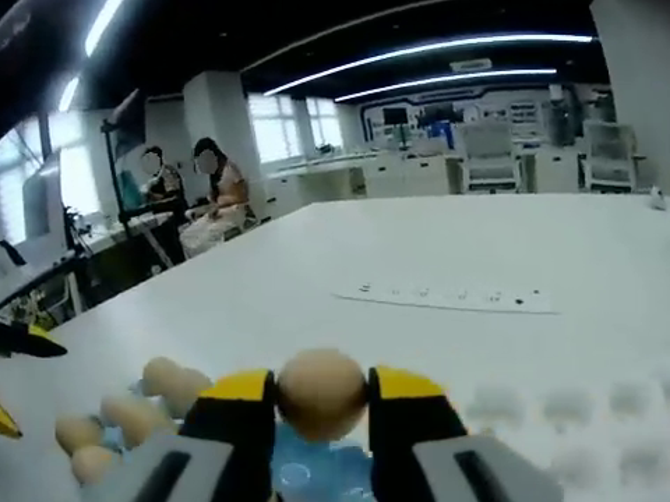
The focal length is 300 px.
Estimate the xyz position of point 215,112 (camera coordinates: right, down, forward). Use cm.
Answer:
(-169.7, -197.3, 359.9)

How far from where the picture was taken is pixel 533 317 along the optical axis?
253 millimetres

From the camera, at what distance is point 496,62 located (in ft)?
14.04

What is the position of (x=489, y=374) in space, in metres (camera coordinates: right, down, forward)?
(0.129, 0.104, 0.205)

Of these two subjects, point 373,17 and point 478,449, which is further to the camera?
point 373,17

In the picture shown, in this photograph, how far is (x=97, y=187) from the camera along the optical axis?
3.05 meters

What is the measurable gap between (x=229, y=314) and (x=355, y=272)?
0.650 ft

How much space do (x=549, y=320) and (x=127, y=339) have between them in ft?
1.76

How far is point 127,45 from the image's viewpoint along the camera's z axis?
2.06 m

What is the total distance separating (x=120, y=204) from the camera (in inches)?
55.10

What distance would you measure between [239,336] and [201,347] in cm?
4.9

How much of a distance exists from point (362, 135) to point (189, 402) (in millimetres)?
6512

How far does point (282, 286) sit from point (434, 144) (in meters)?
2.36

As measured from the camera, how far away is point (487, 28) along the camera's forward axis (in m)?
3.00

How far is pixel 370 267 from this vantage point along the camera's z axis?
0.46 m

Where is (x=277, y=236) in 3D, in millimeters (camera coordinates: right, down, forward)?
(-146, -36, 731)

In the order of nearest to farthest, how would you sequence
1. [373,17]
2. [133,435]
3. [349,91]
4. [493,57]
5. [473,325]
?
[133,435], [473,325], [373,17], [493,57], [349,91]

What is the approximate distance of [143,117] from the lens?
1.25 meters

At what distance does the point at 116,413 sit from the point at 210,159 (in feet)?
6.91

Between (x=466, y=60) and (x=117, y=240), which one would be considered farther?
(x=466, y=60)

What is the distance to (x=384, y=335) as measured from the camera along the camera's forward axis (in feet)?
0.96

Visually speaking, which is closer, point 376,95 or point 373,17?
point 373,17

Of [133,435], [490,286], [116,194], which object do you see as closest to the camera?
[133,435]
